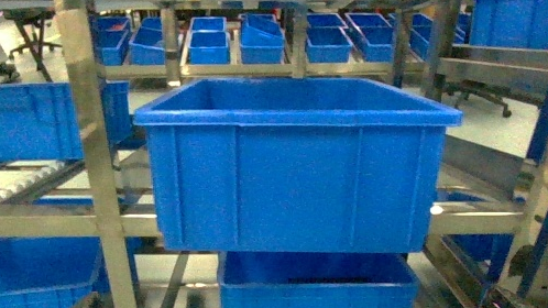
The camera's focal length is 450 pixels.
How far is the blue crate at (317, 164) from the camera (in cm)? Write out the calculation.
Physical span: about 32.3 cm
Edges: (151, 162), (438, 167)
Span in pixels = sqrt((438 - 151)^2 + (167 - 162)^2) = 287 px
Distance = focal length * physical span / span in pixels = 450 * 32.3 / 287 = 50.6 cm
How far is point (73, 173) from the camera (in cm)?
101.7
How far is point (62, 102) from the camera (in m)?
0.940
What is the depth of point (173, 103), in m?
0.622
